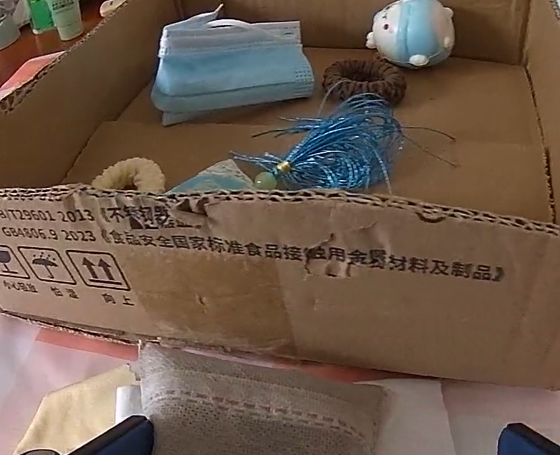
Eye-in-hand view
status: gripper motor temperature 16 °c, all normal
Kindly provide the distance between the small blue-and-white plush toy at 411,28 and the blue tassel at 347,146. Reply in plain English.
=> I'd say 112 mm.
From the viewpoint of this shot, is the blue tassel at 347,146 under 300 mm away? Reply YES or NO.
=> YES
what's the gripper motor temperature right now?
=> 16 °c
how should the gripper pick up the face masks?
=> gently, pinching by an edge
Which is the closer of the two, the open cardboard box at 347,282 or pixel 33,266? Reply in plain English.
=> I'd say the open cardboard box at 347,282.
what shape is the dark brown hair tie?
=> it's a ring, like a little donut.
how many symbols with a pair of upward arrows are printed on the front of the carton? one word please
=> one
